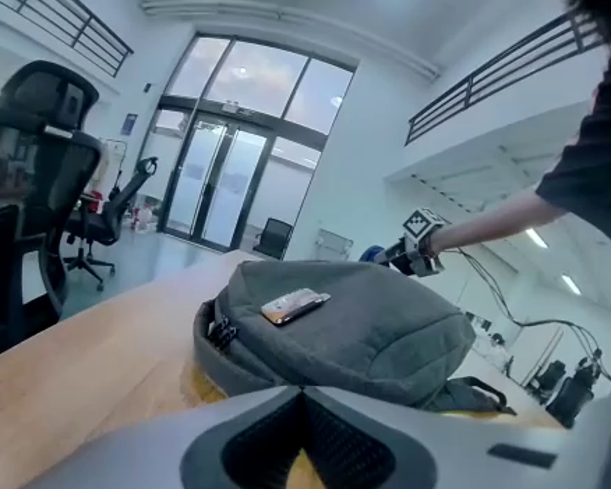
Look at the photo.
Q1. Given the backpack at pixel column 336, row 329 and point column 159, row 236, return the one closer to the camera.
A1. The backpack at pixel column 336, row 329 sits closer.

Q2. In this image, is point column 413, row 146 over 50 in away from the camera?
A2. yes

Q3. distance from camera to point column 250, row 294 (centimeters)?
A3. It's 25.3 cm away.

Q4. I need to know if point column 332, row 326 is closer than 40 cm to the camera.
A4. yes

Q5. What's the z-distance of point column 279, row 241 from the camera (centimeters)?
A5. Roughly 373.3 cm.

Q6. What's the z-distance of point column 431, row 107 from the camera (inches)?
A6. 117.7 in from the camera.

